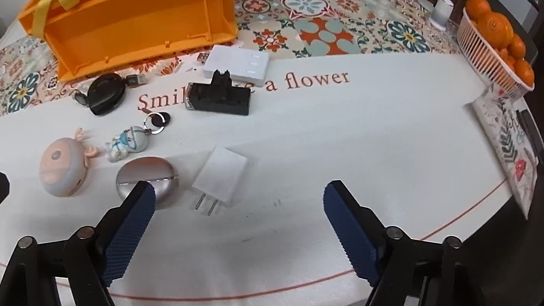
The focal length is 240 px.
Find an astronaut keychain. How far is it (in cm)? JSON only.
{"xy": [133, 139], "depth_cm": 22.5}
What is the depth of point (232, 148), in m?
0.243
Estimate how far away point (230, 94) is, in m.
0.253
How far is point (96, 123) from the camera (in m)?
0.265
